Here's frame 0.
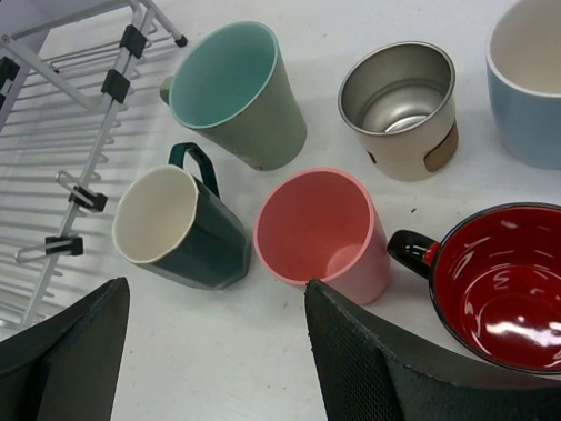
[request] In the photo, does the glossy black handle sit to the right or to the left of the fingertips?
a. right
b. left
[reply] b. left
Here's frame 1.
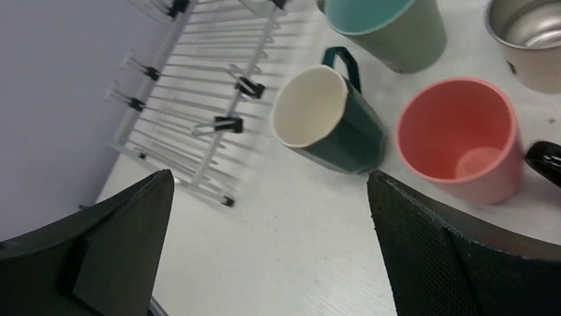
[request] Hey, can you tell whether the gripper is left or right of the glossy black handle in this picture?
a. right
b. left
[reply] b. left
